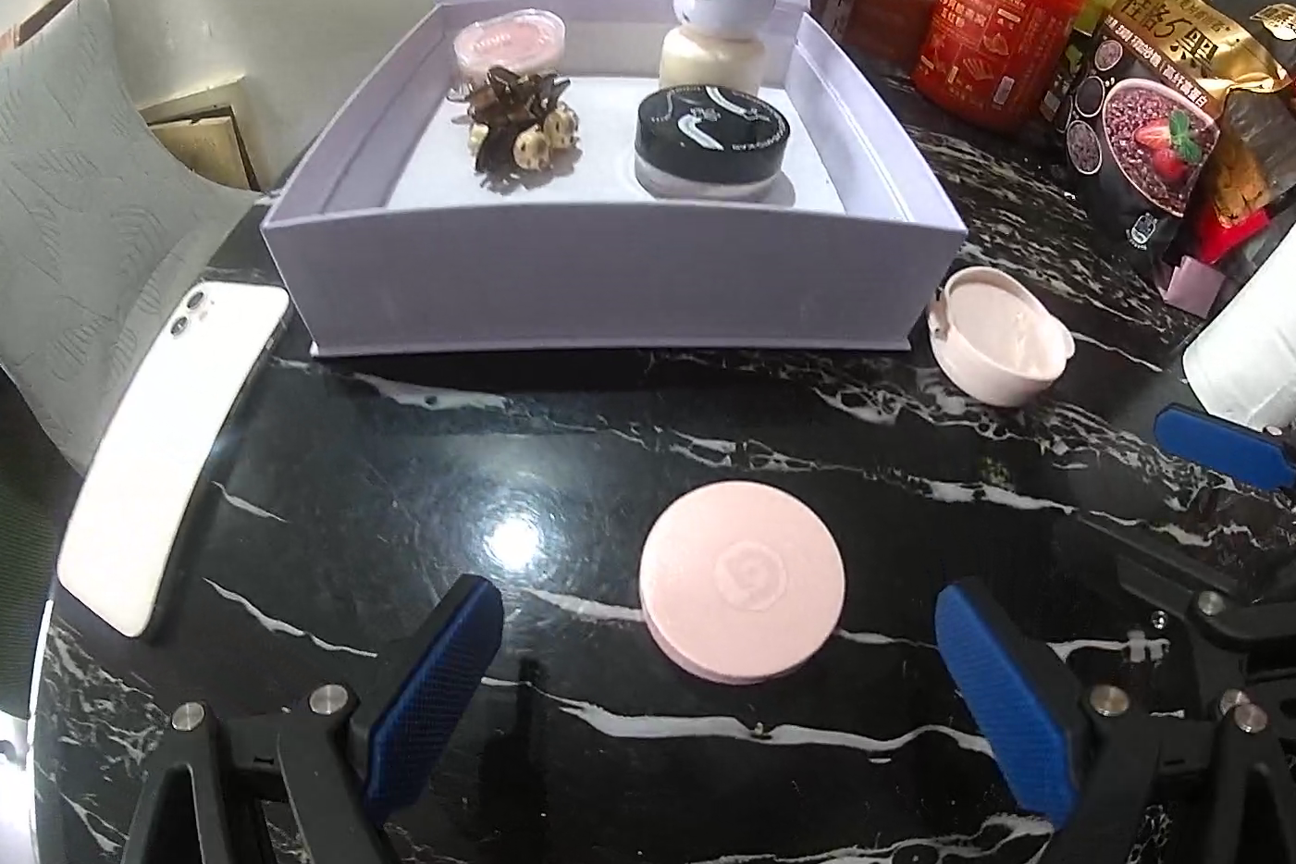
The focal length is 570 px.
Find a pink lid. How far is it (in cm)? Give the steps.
Pixel: (742, 592)
Edges: (638, 582), (845, 582)
Apparent size = 845 - 638 = 207 px
Actual size ≈ 5.1 cm
Depth = focal length × actual size / apparent size = 570 × 5.1 / 207 = 14.0 cm
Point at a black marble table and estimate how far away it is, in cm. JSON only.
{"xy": [462, 470], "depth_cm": 15.8}
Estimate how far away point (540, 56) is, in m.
0.220
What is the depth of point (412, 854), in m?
0.095
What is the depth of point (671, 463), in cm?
17.1
